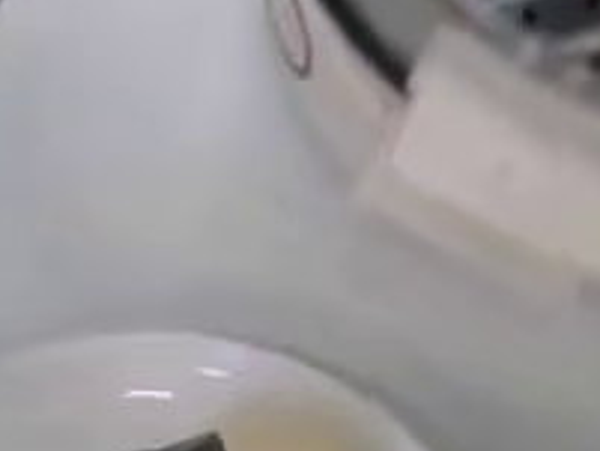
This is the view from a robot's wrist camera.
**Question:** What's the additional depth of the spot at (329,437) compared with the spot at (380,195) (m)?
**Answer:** 0.090 m

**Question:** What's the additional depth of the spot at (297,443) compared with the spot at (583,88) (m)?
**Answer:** 0.173 m

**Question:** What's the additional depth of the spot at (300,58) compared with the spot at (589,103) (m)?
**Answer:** 0.176 m

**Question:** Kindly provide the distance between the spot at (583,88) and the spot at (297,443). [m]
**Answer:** 0.226 m

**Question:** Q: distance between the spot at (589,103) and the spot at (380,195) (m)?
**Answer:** 0.094 m

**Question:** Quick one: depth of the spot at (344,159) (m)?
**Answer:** 0.457 m

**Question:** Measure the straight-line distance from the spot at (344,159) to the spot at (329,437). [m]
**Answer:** 0.127 m

